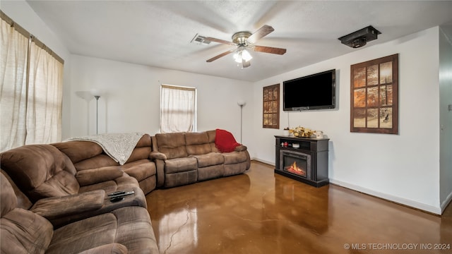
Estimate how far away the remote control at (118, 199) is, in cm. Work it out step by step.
Opposite edges: (109, 201), (124, 198)
True size parallel to the image plane ≈ 13.9 cm
Size in pixels = sqrt((124 - 109)^2 + (201 - 198)^2) = 15 px
Focal length ≈ 170 px
Distance = focal length * true size / size in pixels = 170 * 13.9 / 15 = 157.5 cm
